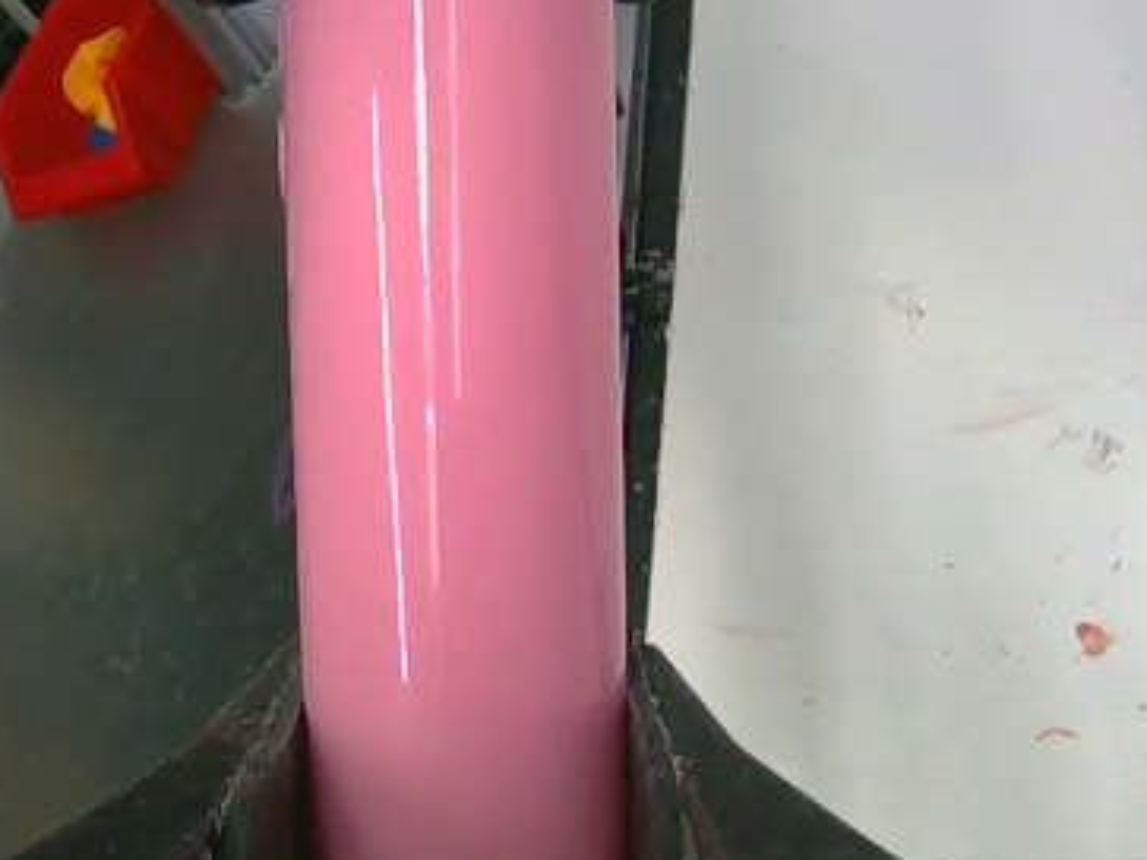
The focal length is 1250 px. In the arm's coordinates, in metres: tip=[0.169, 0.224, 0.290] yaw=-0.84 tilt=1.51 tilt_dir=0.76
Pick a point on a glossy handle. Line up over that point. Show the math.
Glossy handle: at (466, 374)
Where the gripper would land: (482, 670)
Error right in the picture ≈ 0.020 m
Error up in the picture ≈ 0.004 m
Picture right, in the arm's axes = (cos(yaw), sin(yaw)) = (cos(-0.84), sin(-0.84)) = (0.667, -0.745)
Picture up, in the arm's axes = (-sin(yaw), cos(yaw)) = (0.745, 0.667)
Move = error right * picture right + error up * picture up = 0.020 * (0.667, -0.745) + 0.004 * (0.745, 0.667) = (0.016, -0.012) m
New position = tip + move = (0.169, 0.224) + (0.016, -0.012) = (0.185, 0.212) m
Distance to move = sqrt(0.016^2 + (-0.012)^2) = 0.02000 m
Lined up before the move (within 0.02 m)? 0.02000 >= 0.02, so no
